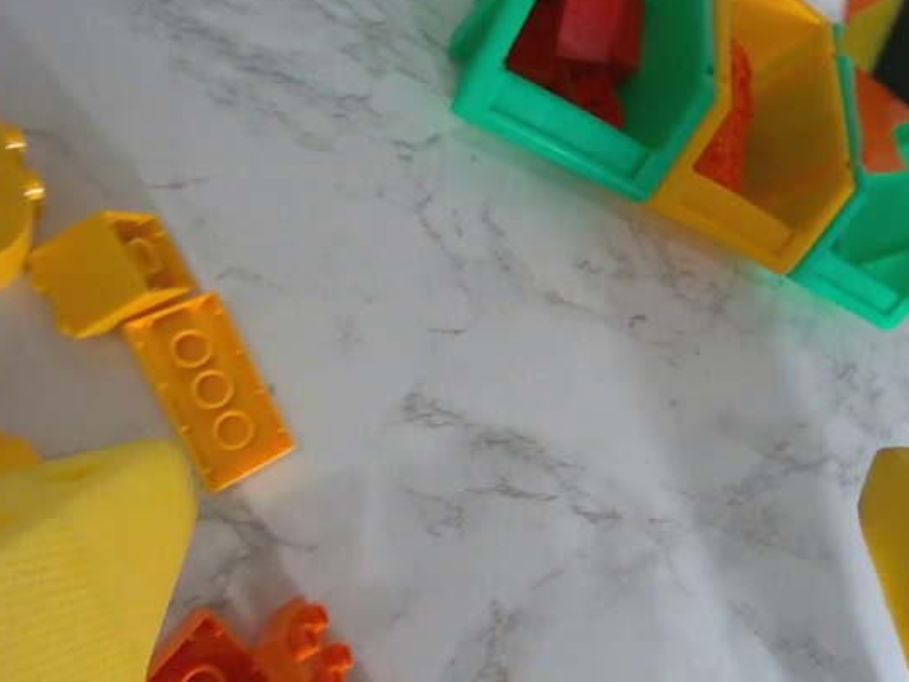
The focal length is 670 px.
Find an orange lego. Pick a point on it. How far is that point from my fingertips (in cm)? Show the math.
Where the fingertips would meet: pixel (527, 478), depth ≈ 9.5 cm
Orange lego: pixel (188, 346), depth ≈ 23.1 cm
Ahead = object depth - fingertip depth = 23.1 - 9.5 = 13.6 cm
Right of the fingertips ≈ -11.7 cm
Down from the fingertips ≈ -0.3 cm
Straight-line distance = √(ahead² + right² + down²) = √(13.6² + (-11.7)² + (-0.3)²) = 17.9 cm
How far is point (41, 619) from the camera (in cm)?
6.6
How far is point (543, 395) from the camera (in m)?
0.322
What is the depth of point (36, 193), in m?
0.203
